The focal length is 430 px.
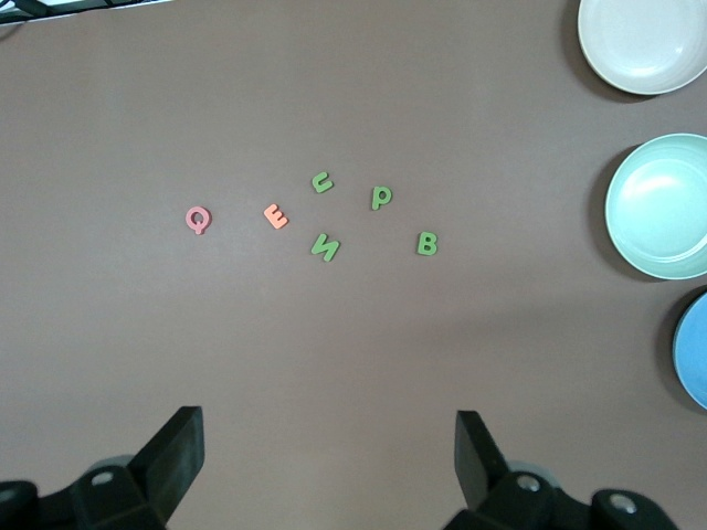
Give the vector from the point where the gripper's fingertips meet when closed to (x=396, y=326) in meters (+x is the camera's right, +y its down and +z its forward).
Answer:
(0.066, 0.018, 0.449)

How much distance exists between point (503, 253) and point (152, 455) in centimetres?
56.2

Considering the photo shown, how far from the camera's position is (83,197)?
0.61 m

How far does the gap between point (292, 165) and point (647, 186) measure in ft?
1.64

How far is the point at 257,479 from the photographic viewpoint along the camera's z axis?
0.63m

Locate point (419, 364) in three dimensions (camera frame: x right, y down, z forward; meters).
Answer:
(0.090, 0.137, 0.616)

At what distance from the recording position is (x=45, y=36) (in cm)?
59.5

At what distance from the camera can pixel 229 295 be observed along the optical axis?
2.009ft

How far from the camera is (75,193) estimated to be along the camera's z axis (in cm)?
60.6

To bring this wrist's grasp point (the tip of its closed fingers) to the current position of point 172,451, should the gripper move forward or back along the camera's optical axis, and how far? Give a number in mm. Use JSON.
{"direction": "back", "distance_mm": 39}

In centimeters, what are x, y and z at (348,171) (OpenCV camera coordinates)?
(-1.2, -13.8, 60.2)

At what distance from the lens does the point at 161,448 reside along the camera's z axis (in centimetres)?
12.0

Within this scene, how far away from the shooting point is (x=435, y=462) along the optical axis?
0.62m

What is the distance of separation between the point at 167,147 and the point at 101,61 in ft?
0.50

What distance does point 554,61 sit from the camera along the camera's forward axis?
0.59m

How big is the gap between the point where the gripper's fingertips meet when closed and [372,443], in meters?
0.50

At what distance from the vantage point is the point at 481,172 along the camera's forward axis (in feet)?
1.98

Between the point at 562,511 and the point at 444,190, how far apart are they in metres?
0.54

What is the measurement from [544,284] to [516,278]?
0.04 m

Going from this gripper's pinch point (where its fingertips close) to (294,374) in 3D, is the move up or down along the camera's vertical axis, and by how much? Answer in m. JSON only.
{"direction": "down", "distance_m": 0.089}

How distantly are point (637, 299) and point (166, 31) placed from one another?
0.77m

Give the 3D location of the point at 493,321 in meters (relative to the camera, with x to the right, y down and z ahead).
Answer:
(0.195, 0.074, 0.613)
